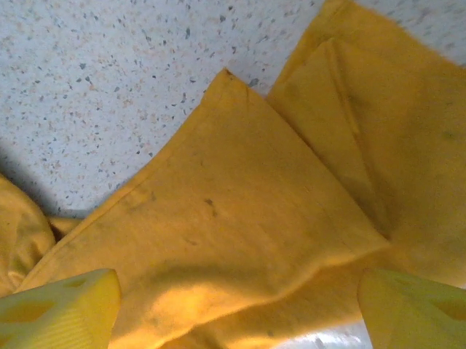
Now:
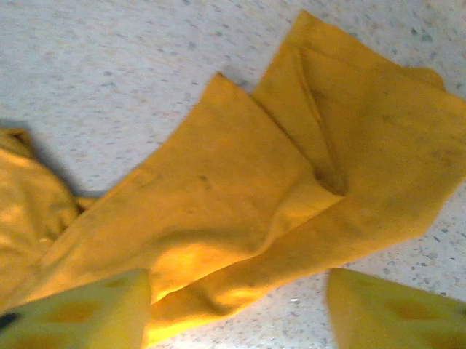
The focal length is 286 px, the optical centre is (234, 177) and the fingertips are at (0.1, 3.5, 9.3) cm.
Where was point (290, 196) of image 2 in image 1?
[319, 228]
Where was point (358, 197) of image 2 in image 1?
[408, 234]
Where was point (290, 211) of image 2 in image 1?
[320, 249]
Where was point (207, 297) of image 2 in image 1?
[217, 343]
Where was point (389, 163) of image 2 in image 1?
[450, 193]
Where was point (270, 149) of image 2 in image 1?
[293, 168]
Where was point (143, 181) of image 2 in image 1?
[134, 202]
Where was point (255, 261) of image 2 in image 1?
[274, 305]
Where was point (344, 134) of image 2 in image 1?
[388, 153]
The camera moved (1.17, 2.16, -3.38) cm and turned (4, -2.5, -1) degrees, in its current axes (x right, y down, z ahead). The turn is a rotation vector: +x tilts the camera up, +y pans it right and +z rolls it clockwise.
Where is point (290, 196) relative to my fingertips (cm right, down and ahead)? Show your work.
In image 1: (319, 228)
Lens distortion: small
With the camera's turn undone = (319, 228) rotated by (-4, 2.5, 1) degrees = (333, 251)
Parallax in y = 251 − 196 = 55 px
Pixels from centre = 251 − 177 = 74 px
Depth = (focal length × move down − pixels from centre × move ahead) ÷ parallax = (286 × 2.16 − 74 × (-3.38)) ÷ 55 = (617.76 − (-250.12)) ÷ 55 = 867.88 ÷ 55 = 15.8 cm
Right of the camera = (x − centre x) × depth ÷ focal length = (290 − 234) × 15.8 ÷ 286 = 3.1 cm
Down from the camera = (y − centre y) × depth ÷ focal length = (196 − 177) × 15.8 ÷ 286 = 1.0 cm
From the fingertips = (right, down, depth) − fingertips = (3.1, 1.0, 15.8) − (0.1, 3.5, 9.3) = (3.0, -2.5, 6.5) cm
If I closed now, would that point be between the fingertips? no
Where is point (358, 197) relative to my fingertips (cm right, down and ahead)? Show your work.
In image 1: (408, 234)
Lens distortion: small
With the camera's turn undone = (408, 234) rotated by (-4, 2.5, 1) degrees = (428, 260)
Parallax in x = 428 − 358 = 70 px
Pixels from centre = 428 − 234 = 194 px
Depth = (focal length × move right − pixels from centre × move ahead) ÷ parallax = (286 × 1.17 − 194 × (-3.38)) ÷ 70 = (334.62 − (-655.72)) ÷ 70 = 990.34 ÷ 70 = 14.1 cm
Right of the camera = (x − centre x) × depth ÷ focal length = (358 − 234) × 14.1 ÷ 286 = 6.1 cm
Down from the camera = (y − centre y) × depth ÷ focal length = (197 − 177) × 14.1 ÷ 286 = 1.0 cm
From the fingertips = (right, down, depth) − fingertips = (6.1, 1.0, 14.1) − (0.1, 3.5, 9.3) = (6.0, -2.5, 4.8) cm
If I closed now, would that point be between the fingertips? no
